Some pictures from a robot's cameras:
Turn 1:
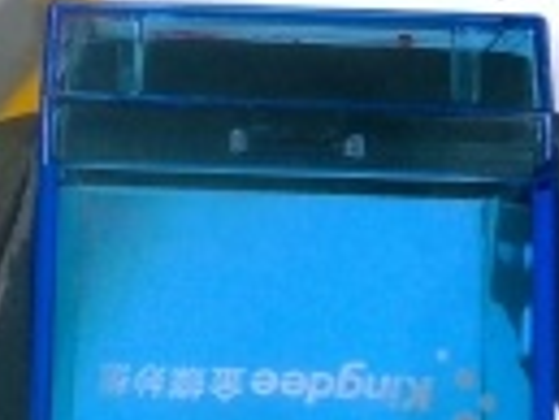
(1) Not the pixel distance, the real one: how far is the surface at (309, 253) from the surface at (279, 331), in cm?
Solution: 0.7cm
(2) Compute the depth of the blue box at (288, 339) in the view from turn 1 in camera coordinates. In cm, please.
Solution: 7.8cm
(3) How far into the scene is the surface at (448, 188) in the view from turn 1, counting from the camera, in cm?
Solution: 7.9cm
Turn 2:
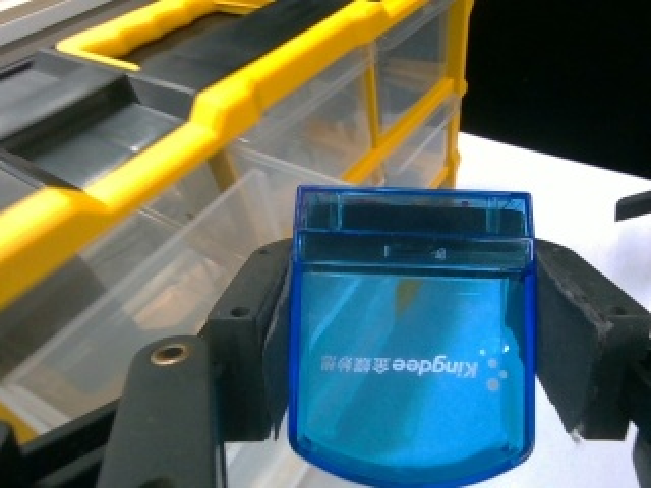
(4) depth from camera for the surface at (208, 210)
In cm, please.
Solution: 17.7cm
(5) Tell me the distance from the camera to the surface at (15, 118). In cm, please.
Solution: 20.1cm
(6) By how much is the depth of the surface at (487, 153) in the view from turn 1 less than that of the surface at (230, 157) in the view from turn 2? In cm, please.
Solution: 11.9cm
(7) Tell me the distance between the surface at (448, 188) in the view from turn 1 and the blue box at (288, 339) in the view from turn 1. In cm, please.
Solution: 1.8cm
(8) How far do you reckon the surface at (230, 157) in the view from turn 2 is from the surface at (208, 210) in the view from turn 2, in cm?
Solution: 3.3cm
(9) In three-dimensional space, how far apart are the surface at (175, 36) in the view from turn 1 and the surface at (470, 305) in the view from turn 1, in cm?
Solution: 3.3cm
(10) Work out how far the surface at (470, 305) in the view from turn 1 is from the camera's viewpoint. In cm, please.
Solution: 8.0cm
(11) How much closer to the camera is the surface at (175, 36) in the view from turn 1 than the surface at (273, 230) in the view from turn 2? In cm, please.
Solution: 13.7cm
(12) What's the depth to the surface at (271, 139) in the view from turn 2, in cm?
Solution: 21.4cm
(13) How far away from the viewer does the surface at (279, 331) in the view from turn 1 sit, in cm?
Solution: 7.8cm
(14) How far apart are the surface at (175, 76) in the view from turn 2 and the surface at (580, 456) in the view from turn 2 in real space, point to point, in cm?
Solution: 40.4cm
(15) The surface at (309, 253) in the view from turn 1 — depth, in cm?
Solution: 7.9cm
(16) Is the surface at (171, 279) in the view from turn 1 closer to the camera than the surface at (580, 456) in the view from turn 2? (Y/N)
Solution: Y
